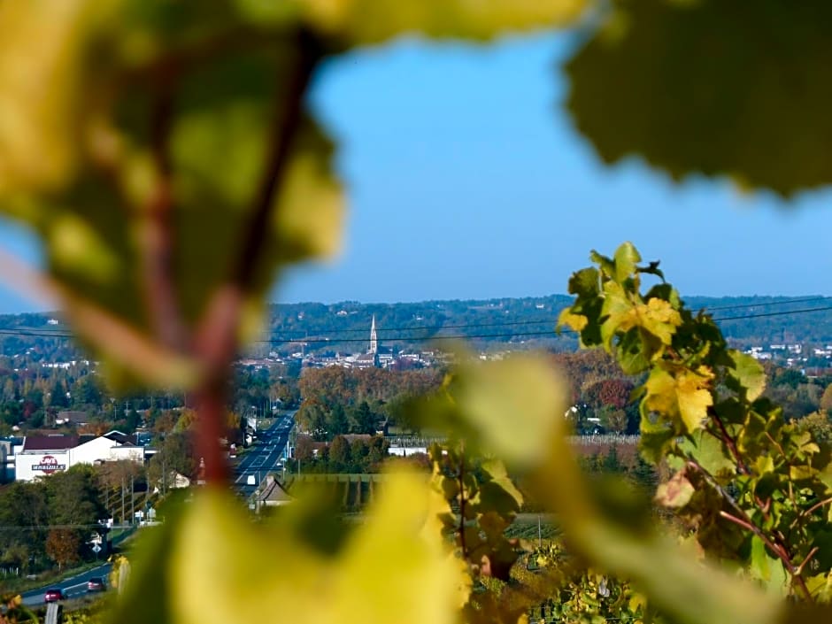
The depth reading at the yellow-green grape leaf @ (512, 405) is 73.1 centimetres.
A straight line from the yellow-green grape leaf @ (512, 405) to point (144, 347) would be 20.9 centimetres long.
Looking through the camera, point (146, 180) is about 79.6 centimetres away.
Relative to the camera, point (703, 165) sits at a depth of 86.1 centimetres.
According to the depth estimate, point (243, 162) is 80.0 centimetres from the camera.
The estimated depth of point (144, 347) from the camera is 77.7 centimetres.
